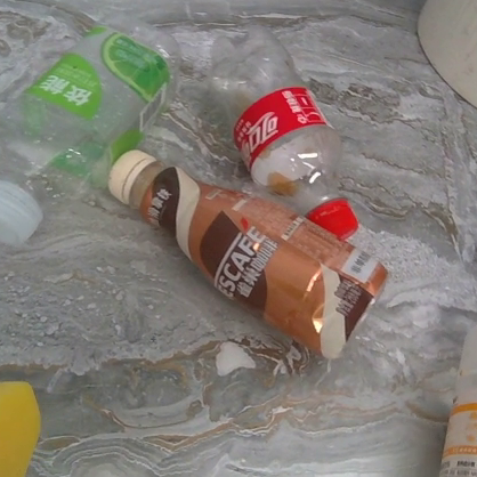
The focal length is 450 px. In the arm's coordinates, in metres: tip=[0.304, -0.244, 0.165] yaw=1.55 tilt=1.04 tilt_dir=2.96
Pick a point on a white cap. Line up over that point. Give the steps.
White cap: at (6, 212)
Where the gripper would land: (180, 476)
Gap right in the image ~ -0.098 m
Gap up in the image ~ 0.105 m
Image right, in the arm's axes = (cos(yaw), sin(yaw)) = (cos(1.55), sin(1.55)) = (0.021, 1.000)
Image up, in the arm's axes = (-sin(yaw), cos(yaw)) = (-1.000, 0.021)
Move = gap right * image right + gap up * image up = -0.098 * (0.021, 1.000) + 0.105 * (-1.000, 0.021) = (-0.107, -0.096) m
Target = tip + move = (0.304, -0.244) + (-0.107, -0.096) = (0.197, -0.340) m
Length of the move = sqrt((-0.107)**2 + (-0.096)**2) = 0.144 m
Lined up already (within 0.02 m)? 0.144 >= 0.02, so no
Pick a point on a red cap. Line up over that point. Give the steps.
Red cap: at (334, 218)
Where the gripper would land: (180, 476)
Gap right in the image ~ 0.071 m
Gap up in the image ~ 0.132 m
Image right, in the arm's axes = (cos(yaw), sin(yaw)) = (cos(1.55), sin(1.55)) = (0.021, 1.000)
Image up, in the arm's axes = (-sin(yaw), cos(yaw)) = (-1.000, 0.021)
Move = gap right * image right + gap up * image up = 0.071 * (0.021, 1.000) + 0.132 * (-1.000, 0.021) = (-0.131, 0.074) m
Target = tip + move = (0.304, -0.244) + (-0.131, 0.074) = (0.173, -0.170) m
Length of the move = sqrt((-0.131)**2 + 0.074**2) = 0.150 m
Lined up already (within 0.02 m)? 0.150 >= 0.02, so no
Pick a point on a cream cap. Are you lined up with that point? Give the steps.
Cream cap: at (127, 177)
Where the gripper would land: (180, 476)
Gap right in the image ~ -0.048 m
Gap up in the image ~ 0.148 m
Image right, in the arm's axes = (cos(yaw), sin(yaw)) = (cos(1.55), sin(1.55)) = (0.021, 1.000)
Image up, in the arm's axes = (-sin(yaw), cos(yaw)) = (-1.000, 0.021)
Move = gap right * image right + gap up * image up = -0.048 * (0.021, 1.000) + 0.148 * (-1.000, 0.021) = (-0.149, -0.045) m
Target = tip + move = (0.304, -0.244) + (-0.149, -0.045) = (0.155, -0.289) m
Length of the move = sqrt((-0.149)**2 + (-0.045)**2) = 0.156 m
Lined up (within 0.02 m)? 0.156 >= 0.02, so no
